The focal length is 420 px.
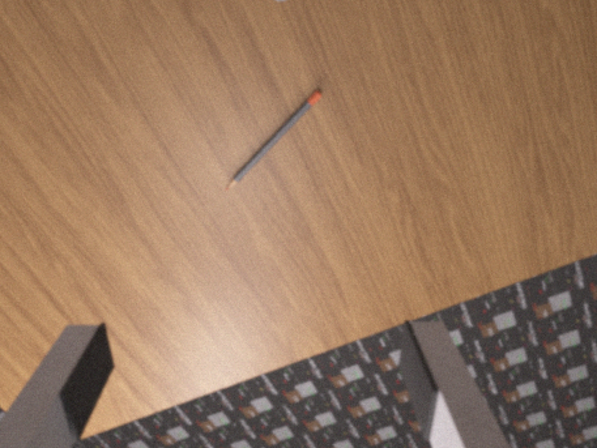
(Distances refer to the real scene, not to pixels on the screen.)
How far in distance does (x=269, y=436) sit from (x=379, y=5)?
6.173ft

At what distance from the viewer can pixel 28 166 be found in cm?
39.0

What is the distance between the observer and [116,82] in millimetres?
357

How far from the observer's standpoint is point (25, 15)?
1.070ft

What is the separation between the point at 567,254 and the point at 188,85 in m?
0.435

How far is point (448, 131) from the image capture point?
396mm

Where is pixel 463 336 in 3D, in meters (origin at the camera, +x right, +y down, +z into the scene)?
(0.611, 0.416, 1.620)

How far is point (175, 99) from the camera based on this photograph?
0.367 metres

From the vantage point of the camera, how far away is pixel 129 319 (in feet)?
1.600

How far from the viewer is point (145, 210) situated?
42.0 centimetres

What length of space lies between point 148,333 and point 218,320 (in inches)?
3.44

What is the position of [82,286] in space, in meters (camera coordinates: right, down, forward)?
(-0.242, 0.070, 0.462)

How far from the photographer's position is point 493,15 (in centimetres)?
34.7
